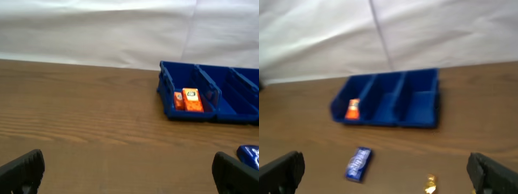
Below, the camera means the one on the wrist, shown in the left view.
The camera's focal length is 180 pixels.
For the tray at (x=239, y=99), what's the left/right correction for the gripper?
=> 0.264m right.
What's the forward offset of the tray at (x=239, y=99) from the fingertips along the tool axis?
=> About 0.329m.
